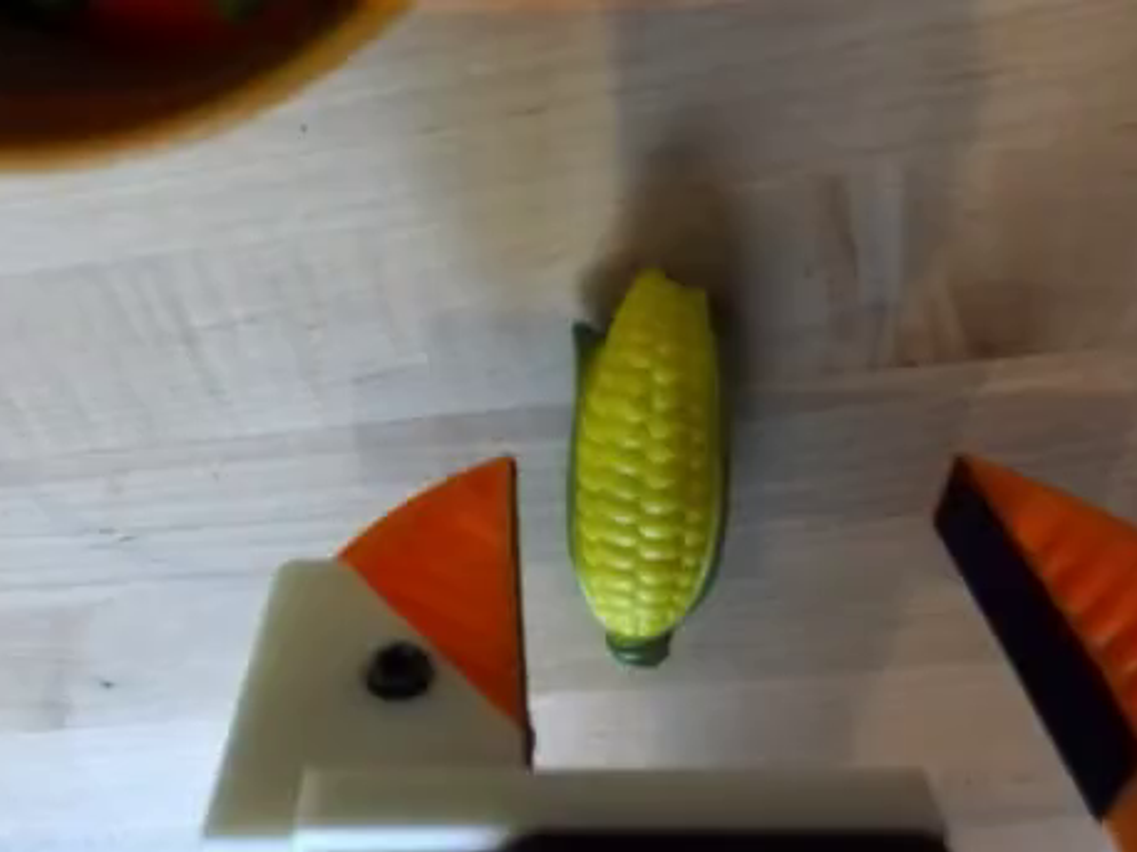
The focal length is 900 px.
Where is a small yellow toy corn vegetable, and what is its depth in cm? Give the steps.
Location: (651, 408)
Endpoints: (572, 469), (726, 469)
Span in the image = 726 - 572 = 154 px
Physical span: about 3.3 cm
Distance from the camera = focal length * physical span / span in the image = 900 * 3.3 / 154 = 19.3 cm
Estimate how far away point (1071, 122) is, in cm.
18.0
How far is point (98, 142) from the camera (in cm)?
9.2
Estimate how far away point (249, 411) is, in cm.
21.8
